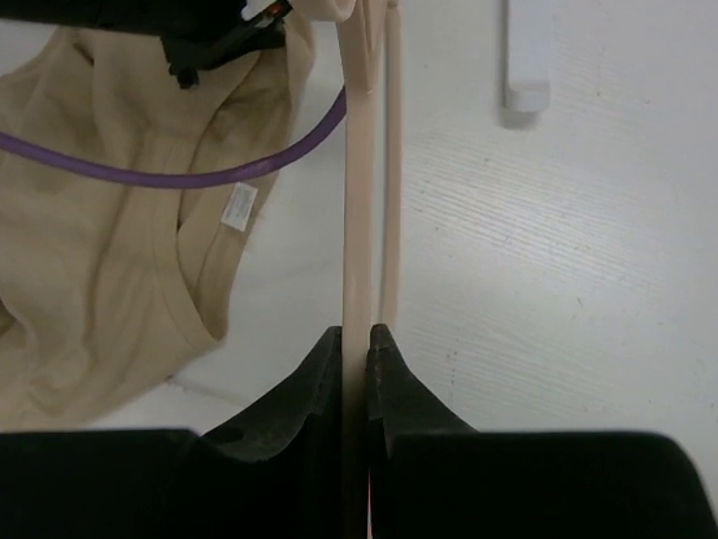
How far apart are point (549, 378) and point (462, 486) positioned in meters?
0.363

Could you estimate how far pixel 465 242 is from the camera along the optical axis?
37.7cm

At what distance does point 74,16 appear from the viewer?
22.7 centimetres

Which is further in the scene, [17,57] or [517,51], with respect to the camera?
[17,57]

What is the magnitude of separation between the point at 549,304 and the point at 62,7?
333 millimetres

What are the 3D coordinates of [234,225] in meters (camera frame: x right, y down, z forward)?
(-0.090, -0.032, 0.375)

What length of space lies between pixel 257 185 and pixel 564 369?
261mm

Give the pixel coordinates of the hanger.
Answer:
(360, 150)

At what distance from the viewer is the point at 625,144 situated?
37.5 centimetres

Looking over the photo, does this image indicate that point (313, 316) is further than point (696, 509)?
Yes

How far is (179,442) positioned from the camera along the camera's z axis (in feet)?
0.115

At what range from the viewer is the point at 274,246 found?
0.385 meters

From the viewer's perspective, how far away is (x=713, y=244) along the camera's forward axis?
365mm

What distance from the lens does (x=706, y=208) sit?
368mm

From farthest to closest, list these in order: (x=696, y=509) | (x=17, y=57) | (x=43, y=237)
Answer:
(x=17, y=57)
(x=43, y=237)
(x=696, y=509)

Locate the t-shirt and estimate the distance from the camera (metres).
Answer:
[77, 279], 0.338 metres

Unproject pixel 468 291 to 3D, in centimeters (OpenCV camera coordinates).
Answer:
(8.0, 1.6, 37.4)

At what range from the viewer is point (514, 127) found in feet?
1.253

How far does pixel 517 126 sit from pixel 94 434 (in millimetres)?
391
